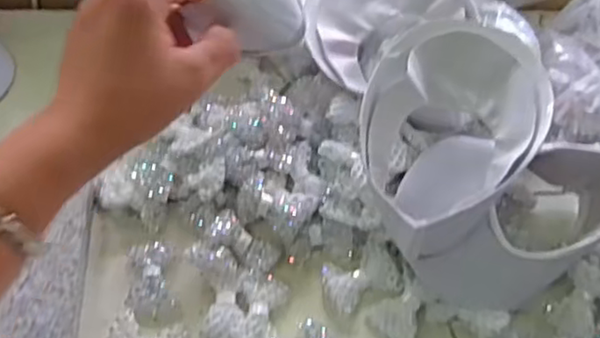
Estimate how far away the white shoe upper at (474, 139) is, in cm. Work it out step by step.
Opposite edges: (437, 21), (437, 253)
Physical size ≈ 15.9 cm
Size in the image = 253 - 21 = 232 px
Focal length ≈ 660 px
Depth = focal length × physical size / size in the image = 660 × 15.9 / 232 = 45.2 cm
